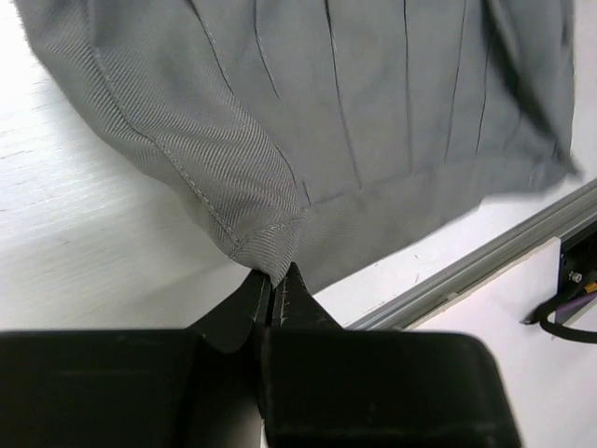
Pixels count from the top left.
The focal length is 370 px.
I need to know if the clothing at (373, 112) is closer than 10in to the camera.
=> Yes
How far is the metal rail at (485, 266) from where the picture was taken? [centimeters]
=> Roughly 32.4cm.
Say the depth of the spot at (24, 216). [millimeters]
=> About 157mm.
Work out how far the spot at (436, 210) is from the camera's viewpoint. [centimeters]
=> It's about 25.5cm away.
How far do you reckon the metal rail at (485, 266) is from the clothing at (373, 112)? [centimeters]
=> About 19.6cm, straight-line.
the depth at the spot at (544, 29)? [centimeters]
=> 23.6cm or so.
